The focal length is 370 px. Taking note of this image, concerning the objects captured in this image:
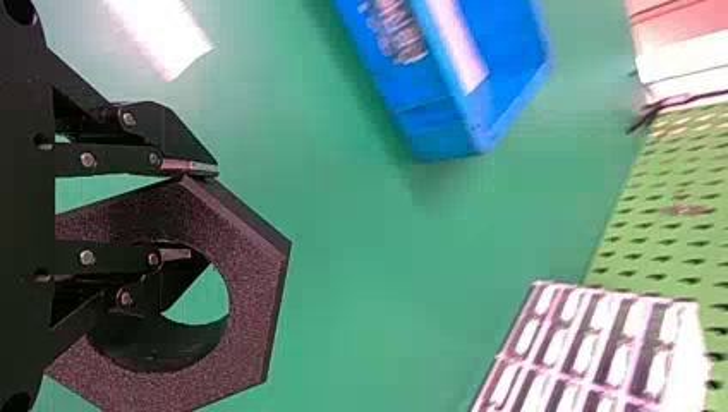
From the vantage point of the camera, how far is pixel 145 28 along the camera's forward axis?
0.293 meters

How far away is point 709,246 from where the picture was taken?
2.332 feet

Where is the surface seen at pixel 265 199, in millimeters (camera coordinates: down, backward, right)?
(-9, -354, -96)

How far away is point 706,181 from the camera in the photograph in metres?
0.834

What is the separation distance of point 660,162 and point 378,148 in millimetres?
916

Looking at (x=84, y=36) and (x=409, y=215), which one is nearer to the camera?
(x=84, y=36)

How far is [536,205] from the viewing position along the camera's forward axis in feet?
2.241

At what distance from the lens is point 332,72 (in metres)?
0.404

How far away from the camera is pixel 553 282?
654 mm

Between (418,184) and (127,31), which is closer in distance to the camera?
(127,31)

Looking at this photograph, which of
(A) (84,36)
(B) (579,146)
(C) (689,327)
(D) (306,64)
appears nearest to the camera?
(A) (84,36)

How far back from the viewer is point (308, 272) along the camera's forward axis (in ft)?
1.258

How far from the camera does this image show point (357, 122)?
0.426m

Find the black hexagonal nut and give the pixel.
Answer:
(258,284)

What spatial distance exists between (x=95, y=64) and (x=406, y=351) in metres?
0.432

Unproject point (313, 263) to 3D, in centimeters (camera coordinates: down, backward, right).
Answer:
(5.6, -38.8, -5.5)

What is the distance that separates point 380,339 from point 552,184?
1.602ft

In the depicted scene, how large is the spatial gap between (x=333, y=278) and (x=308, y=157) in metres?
0.133
